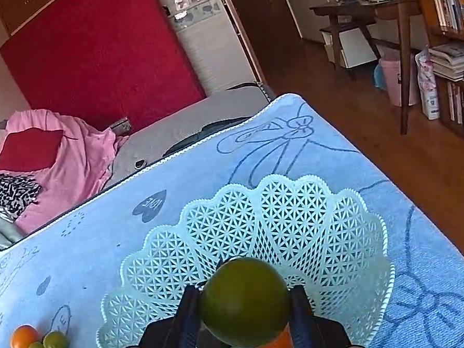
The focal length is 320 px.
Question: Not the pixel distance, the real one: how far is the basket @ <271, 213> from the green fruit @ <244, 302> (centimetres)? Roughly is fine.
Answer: Around 19 cm, point to point.

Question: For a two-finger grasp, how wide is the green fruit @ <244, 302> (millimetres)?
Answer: Close to 33 mm.

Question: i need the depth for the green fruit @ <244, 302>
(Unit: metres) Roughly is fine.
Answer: Depth: 0.11 m.

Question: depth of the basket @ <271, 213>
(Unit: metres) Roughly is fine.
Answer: I'd estimate 0.29 m.

